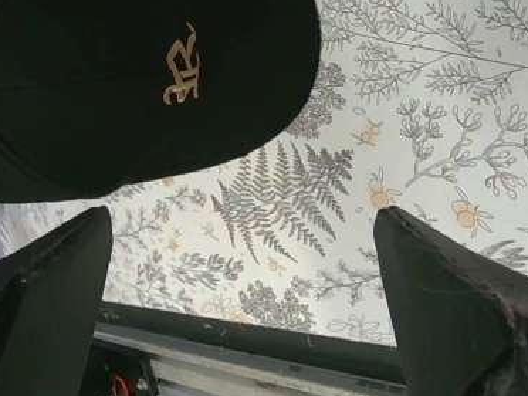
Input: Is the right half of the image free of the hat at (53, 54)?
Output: Yes
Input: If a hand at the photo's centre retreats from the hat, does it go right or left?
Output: Right
